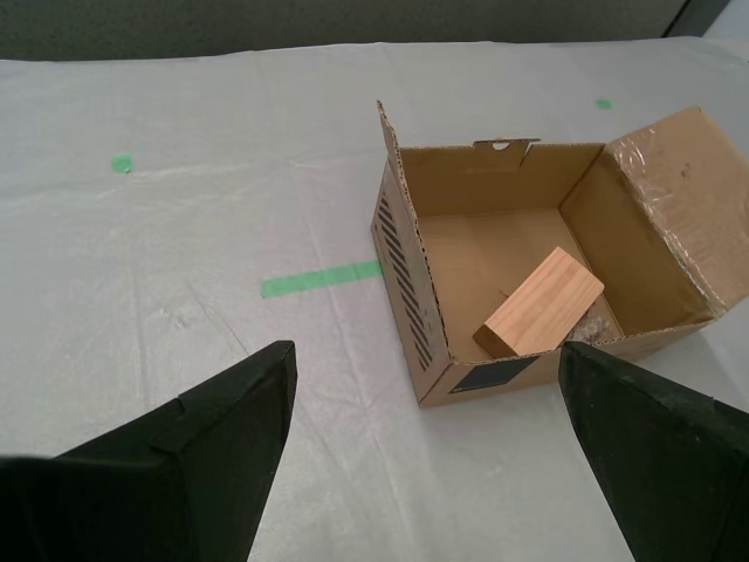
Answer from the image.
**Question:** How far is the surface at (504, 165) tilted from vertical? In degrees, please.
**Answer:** 1 degree

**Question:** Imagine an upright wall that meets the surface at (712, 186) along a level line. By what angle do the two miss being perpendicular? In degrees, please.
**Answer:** 55 degrees

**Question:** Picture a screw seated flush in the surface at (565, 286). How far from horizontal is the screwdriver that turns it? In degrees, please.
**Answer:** 84 degrees

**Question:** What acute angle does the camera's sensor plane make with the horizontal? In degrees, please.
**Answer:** 32 degrees

